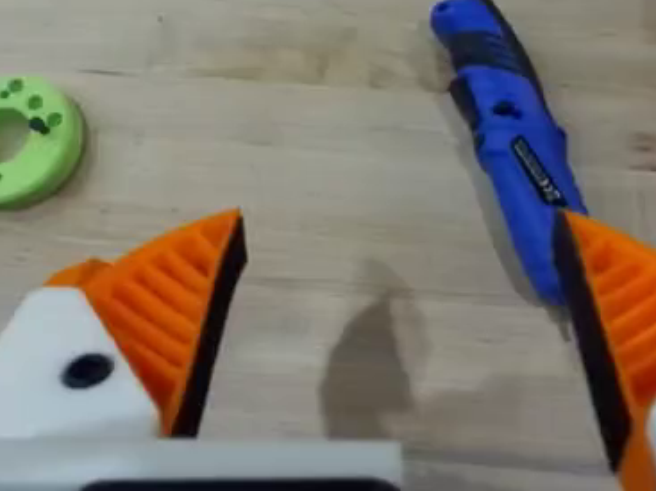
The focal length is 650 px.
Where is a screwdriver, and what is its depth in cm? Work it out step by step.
Pixel: (512, 136)
Opposite edges: (480, 164), (561, 130)
Apparent size = √((561 - 480)² + (164 - 130)²) = 88 px
True size ≈ 5.2 cm
Distance from the camera = focal length × true size / apparent size = 650 × 5.2 / 88 = 38.4 cm
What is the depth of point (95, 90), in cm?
44.4
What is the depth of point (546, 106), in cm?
39.9
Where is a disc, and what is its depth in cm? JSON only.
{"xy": [6, 141], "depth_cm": 43.0}
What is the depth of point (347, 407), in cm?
37.7
